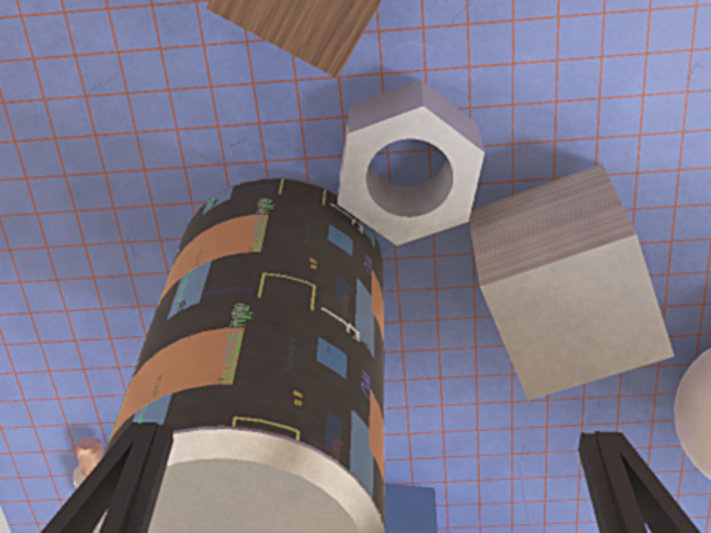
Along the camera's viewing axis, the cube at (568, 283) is 25 centimeters out.
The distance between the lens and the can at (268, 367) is 20 centimeters.
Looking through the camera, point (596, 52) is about 26 centimeters away.
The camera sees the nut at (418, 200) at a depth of 28 centimeters.
